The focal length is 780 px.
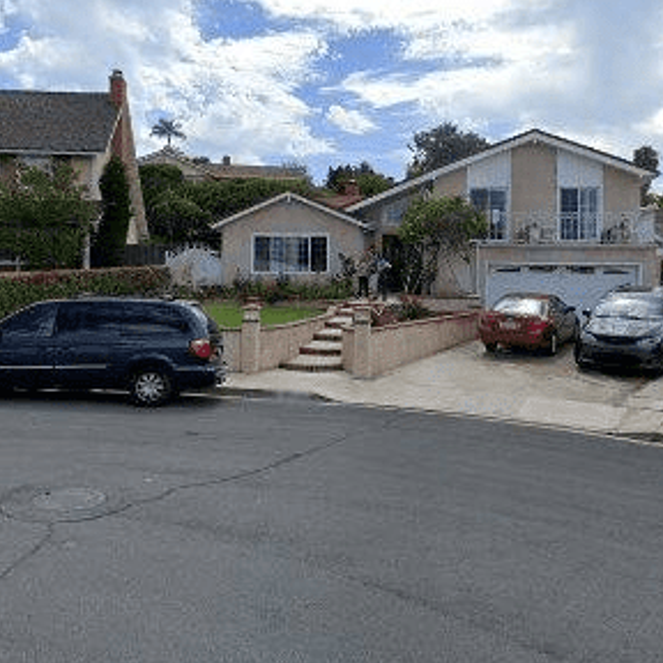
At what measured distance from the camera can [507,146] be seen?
1110 inches

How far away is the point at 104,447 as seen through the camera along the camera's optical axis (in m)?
9.76

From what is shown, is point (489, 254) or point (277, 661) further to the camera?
point (489, 254)

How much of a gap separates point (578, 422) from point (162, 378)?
261 inches

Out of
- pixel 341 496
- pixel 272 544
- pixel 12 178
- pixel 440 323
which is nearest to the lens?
pixel 272 544

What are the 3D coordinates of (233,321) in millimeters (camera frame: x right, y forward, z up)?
(-2609, 21338, 344)

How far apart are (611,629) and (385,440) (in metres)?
5.66

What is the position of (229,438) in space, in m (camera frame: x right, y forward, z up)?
(-1.33, 10.51, -1.37)

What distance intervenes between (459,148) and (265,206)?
47689 millimetres

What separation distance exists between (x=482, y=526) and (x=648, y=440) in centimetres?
520

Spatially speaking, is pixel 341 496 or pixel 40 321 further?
pixel 40 321

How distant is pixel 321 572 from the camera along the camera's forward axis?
5.95m

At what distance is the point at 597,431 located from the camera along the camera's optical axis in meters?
11.7

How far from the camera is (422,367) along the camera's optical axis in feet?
55.5

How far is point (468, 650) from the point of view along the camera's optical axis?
478cm

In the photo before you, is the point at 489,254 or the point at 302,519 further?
the point at 489,254

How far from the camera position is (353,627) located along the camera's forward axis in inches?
199

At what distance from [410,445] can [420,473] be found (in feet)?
4.79

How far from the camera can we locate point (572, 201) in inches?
1111

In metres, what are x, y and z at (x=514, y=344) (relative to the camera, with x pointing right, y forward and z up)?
(4.31, 18.25, -0.25)

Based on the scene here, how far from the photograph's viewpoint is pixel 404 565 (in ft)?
20.1

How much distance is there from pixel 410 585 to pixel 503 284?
19061 millimetres

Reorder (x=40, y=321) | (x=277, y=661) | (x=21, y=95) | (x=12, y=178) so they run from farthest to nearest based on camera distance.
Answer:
(x=21, y=95) > (x=12, y=178) > (x=40, y=321) > (x=277, y=661)
